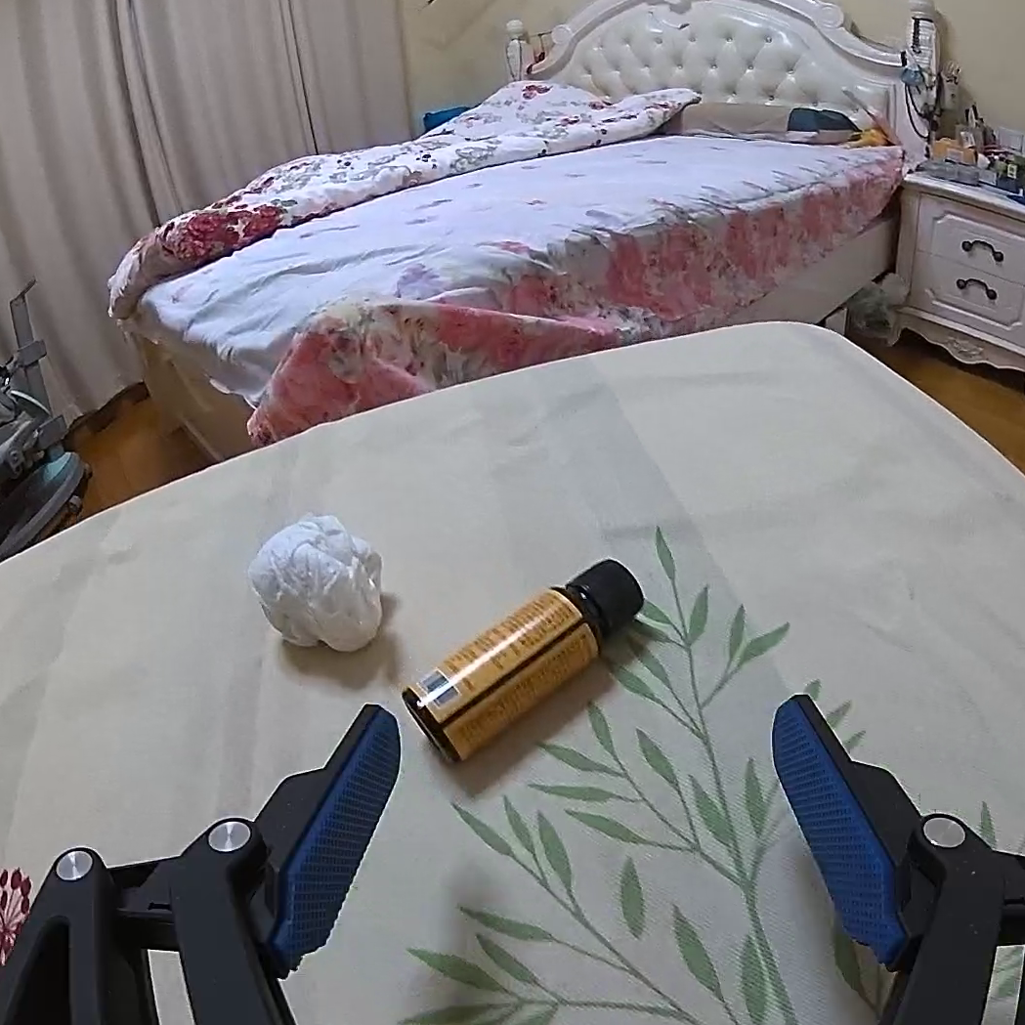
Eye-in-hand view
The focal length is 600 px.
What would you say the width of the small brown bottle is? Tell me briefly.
The real-world width of the small brown bottle is close to 23 millimeters.

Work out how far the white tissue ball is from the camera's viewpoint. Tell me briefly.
The camera sees the white tissue ball at a depth of 165 millimeters.

